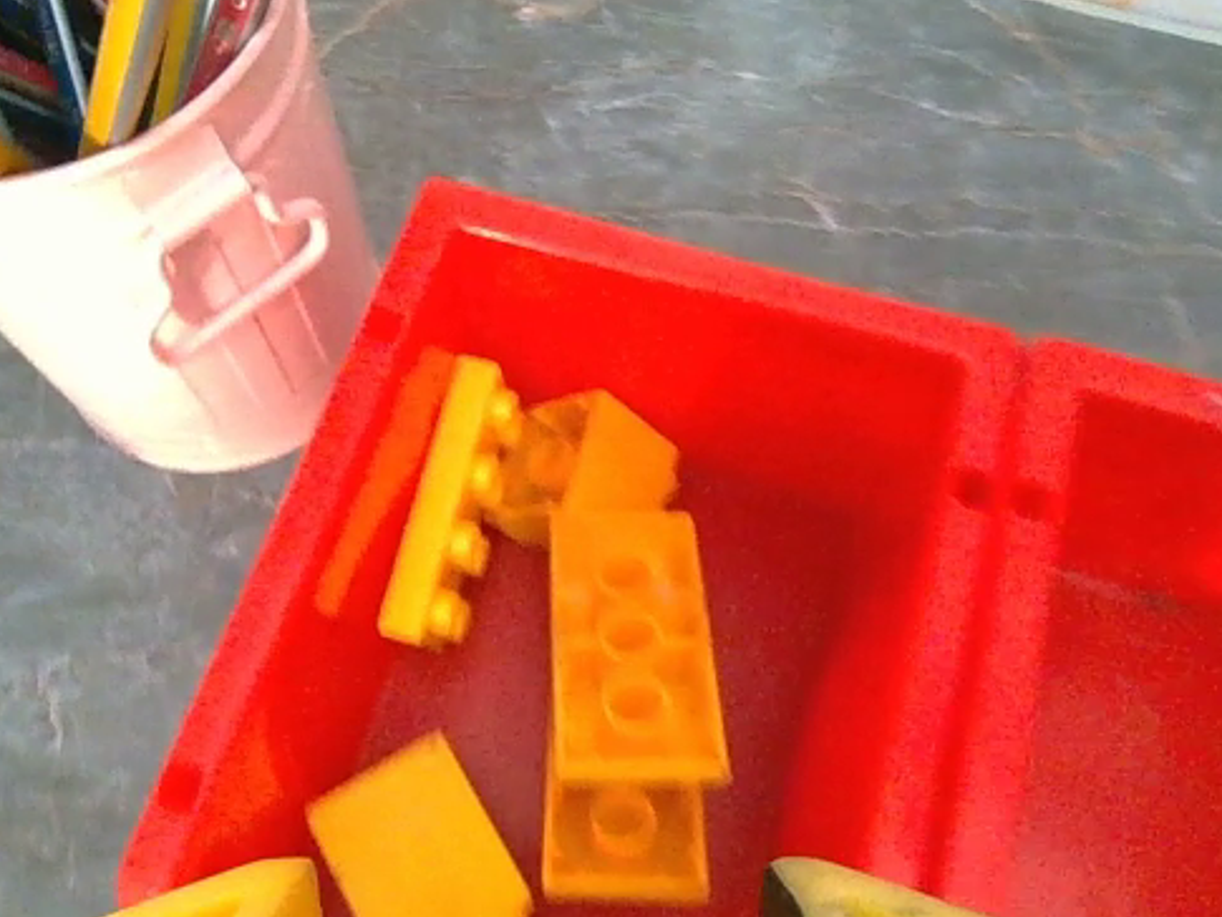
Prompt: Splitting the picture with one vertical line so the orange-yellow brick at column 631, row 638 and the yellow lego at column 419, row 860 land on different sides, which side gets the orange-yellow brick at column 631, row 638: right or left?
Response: right

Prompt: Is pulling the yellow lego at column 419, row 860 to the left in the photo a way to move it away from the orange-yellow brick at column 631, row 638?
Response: yes

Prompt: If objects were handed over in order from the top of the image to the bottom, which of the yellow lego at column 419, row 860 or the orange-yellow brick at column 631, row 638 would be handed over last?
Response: the yellow lego

